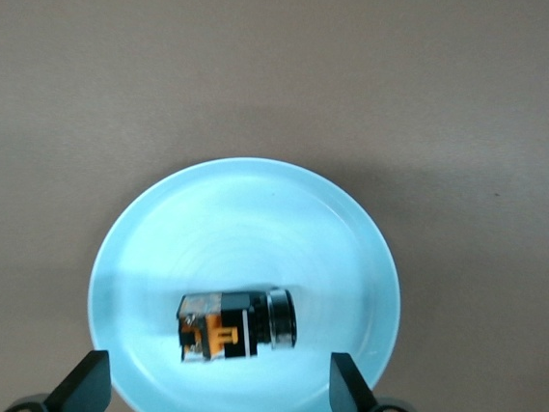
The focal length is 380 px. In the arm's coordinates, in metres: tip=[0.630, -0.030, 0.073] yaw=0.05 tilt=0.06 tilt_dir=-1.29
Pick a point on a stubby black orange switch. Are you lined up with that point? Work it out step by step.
Stubby black orange switch: at (235, 328)
Spot straight below the gripper: (223, 331)
Error right in the picture ≈ 0.007 m
Error up in the picture ≈ 0.002 m
Picture right, in the arm's axes = (cos(yaw), sin(yaw)) = (cos(0.05), sin(0.05)) = (0.999, 0.050)
Picture up, in the arm's axes = (-sin(yaw), cos(yaw)) = (-0.050, 0.999)
Move = error right × picture right + error up × picture up = 0.007 × (0.999, 0.050) + 0.002 × (-0.050, 0.999) = (0.007, 0.002) m
New position = tip + move = (0.630, -0.030) + (0.007, 0.002) = (0.637, -0.028) m
Distance to move = √(0.007² + 0.002²) = 0.007 m
Lined up (within 0.02 m)? 0.007 < 0.02, so yes
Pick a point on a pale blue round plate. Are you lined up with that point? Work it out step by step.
Pale blue round plate: at (144, 257)
Spot straight below the gripper: (223, 331)
Error right in the picture ≈ -0.048 m
Error up in the picture ≈ 0.037 m
Picture right, in the arm's axes = (cos(yaw), sin(yaw)) = (cos(0.05), sin(0.05)) = (0.999, 0.050)
Picture up, in the arm's axes = (-sin(yaw), cos(yaw)) = (-0.050, 0.999)
Move = error right × picture right + error up × picture up = -0.048 × (0.999, 0.050) + 0.037 × (-0.050, 0.999) = (-0.050, 0.035) m
New position = tip + move = (0.630, -0.030) + (-0.050, 0.035) = (0.580, 0.005) m
Distance to move = √((-0.050)² + 0.035²) = 0.061 m
Lined up (within 0.02 m)? 0.061 ≥ 0.02, so no
